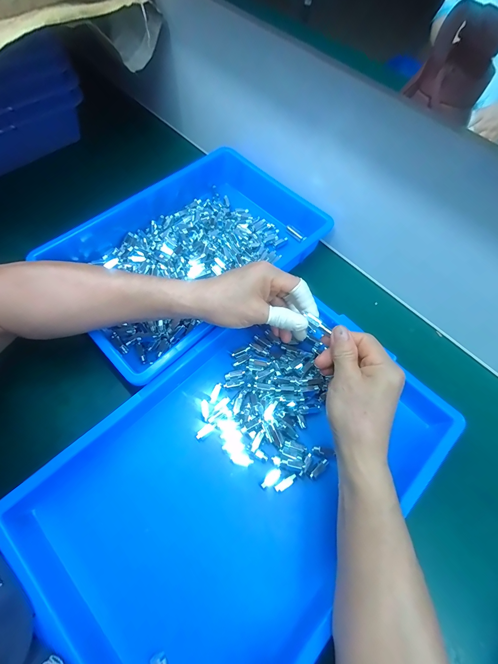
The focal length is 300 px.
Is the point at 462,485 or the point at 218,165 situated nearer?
the point at 462,485

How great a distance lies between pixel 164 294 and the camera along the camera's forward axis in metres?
0.306

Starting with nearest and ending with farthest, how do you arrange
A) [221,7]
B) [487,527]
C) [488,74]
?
1. [488,74]
2. [487,527]
3. [221,7]

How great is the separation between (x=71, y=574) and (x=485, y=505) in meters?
0.476

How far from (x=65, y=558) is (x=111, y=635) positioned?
0.086 meters

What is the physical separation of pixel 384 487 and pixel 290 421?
13.3 centimetres

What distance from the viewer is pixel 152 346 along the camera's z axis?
39.4 cm

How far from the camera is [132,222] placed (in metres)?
0.458

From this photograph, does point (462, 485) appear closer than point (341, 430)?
No

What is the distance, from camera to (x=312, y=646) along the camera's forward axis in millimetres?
250

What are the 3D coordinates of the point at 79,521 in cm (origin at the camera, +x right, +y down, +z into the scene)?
(-18.7, 20.9, 32.5)

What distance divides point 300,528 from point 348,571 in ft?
0.269

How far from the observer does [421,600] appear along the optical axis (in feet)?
0.743

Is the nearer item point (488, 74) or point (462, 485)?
point (488, 74)

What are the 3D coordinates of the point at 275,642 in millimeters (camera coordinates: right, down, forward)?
(25, 292, 278)

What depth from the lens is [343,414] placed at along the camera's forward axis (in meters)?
0.271

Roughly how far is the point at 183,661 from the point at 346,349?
331 mm

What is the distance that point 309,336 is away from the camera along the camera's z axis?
414 mm

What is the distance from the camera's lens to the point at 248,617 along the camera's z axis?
11.47 inches

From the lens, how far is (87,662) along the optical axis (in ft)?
0.905

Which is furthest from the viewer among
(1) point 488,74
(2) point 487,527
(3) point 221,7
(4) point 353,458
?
(3) point 221,7

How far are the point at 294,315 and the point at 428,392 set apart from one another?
0.701 ft

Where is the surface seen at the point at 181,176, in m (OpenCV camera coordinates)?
(-0.109, -0.250, 0.474)
